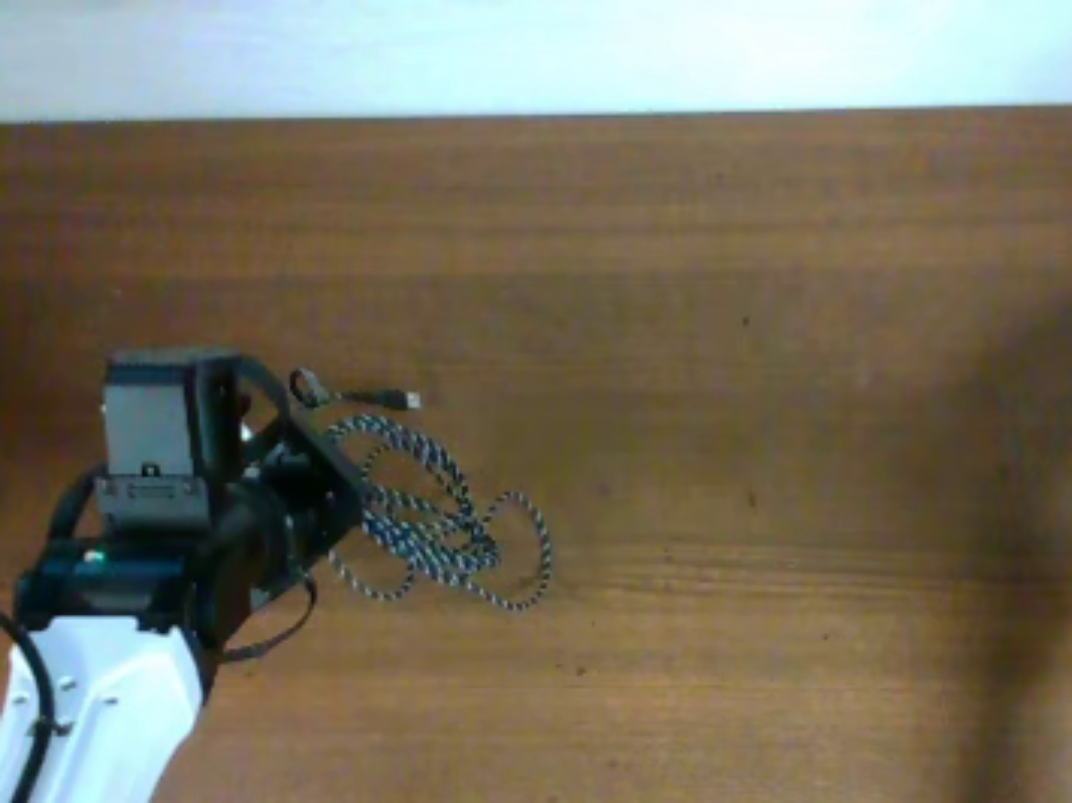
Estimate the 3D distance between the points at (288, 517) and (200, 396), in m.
0.100
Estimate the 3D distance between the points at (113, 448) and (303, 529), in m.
0.133
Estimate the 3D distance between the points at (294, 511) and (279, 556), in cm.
2.8
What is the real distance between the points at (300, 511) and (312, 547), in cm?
2.8
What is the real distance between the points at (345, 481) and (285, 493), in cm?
3.2
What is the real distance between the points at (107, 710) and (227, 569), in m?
0.098
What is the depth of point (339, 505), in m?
0.735
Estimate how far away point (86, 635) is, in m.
0.546
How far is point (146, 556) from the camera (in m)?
0.578
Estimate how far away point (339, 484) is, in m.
0.732
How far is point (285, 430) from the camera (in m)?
0.731
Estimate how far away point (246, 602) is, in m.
0.626
